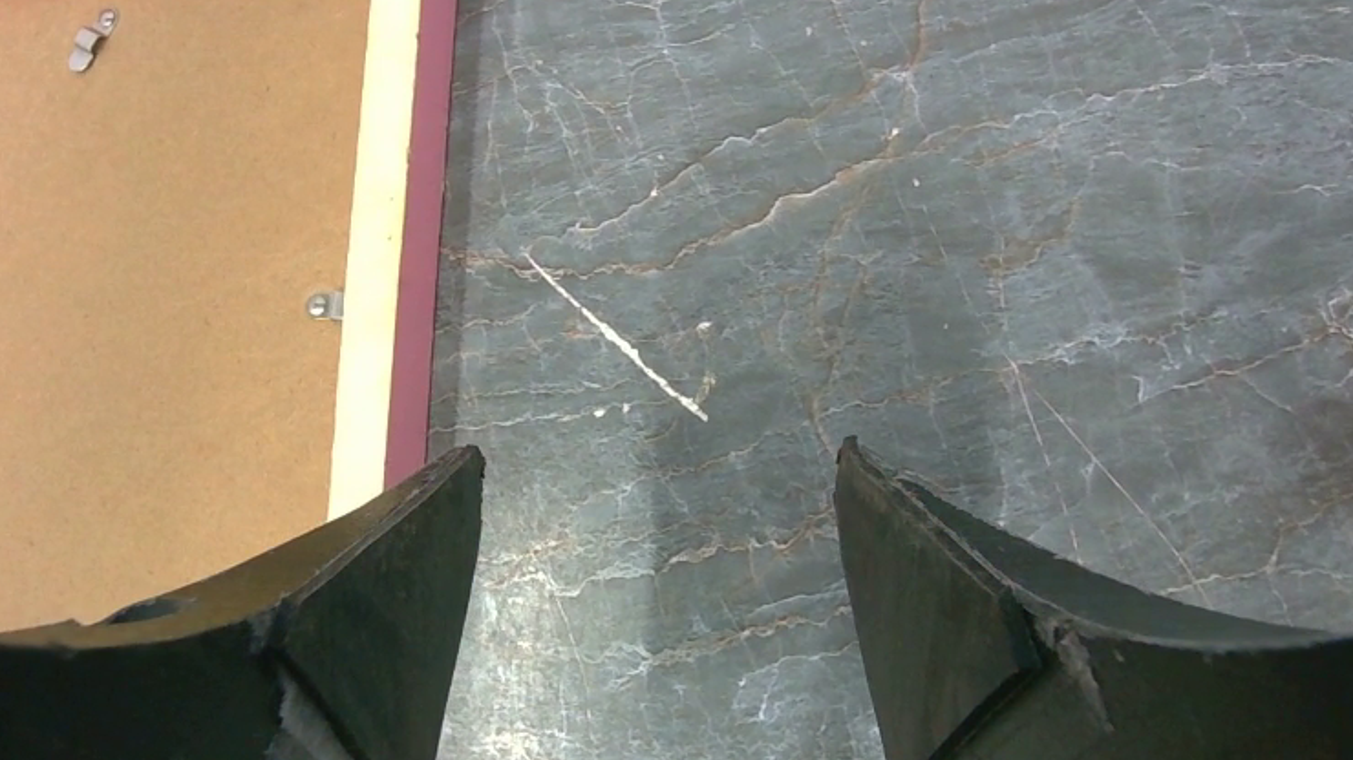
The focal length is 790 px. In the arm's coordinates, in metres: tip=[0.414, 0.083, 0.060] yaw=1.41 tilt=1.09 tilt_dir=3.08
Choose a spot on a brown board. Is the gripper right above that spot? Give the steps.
Brown board: pixel (123, 196)
Going straight down, the gripper lands at: (697, 477)
Offset right in the picture ≈ -0.181 m
Offset up in the picture ≈ 0.089 m
Picture right, in the arm's axes = (cos(yaw), sin(yaw)) = (cos(1.41), sin(1.41)) = (0.160, 0.987)
Picture up, in the arm's axes = (-sin(yaw), cos(yaw)) = (-0.987, 0.160)
Move = offset right × picture right + offset up × picture up = -0.181 × (0.160, 0.987) + 0.089 × (-0.987, 0.160) = (-0.117, -0.164) m
New position = tip + move = (0.414, 0.083) + (-0.117, -0.164) = (0.297, -0.081) m
Length of the move = √((-0.117)² + (-0.164)²) = 0.201 m
Lined up (within 0.02 m)? 0.201 ≥ 0.02, so no
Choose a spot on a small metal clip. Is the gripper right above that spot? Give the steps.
Small metal clip: pixel (90, 37)
Going straight down, the gripper lands at: (697, 477)
Offset right in the picture ≈ -0.199 m
Offset up in the picture ≈ 0.146 m
Picture right, in the arm's axes = (cos(yaw), sin(yaw)) = (cos(1.41), sin(1.41)) = (0.160, 0.987)
Picture up, in the arm's axes = (-sin(yaw), cos(yaw)) = (-0.987, 0.160)
Move = offset right × picture right + offset up × picture up = -0.199 × (0.160, 0.987) + 0.146 × (-0.987, 0.160) = (-0.176, -0.173) m
New position = tip + move = (0.414, 0.083) + (-0.176, -0.173) = (0.238, -0.090) m
Length of the move = √((-0.176)² + (-0.173)²) = 0.247 m
Lined up (within 0.02 m)? 0.247 ≥ 0.02, so no
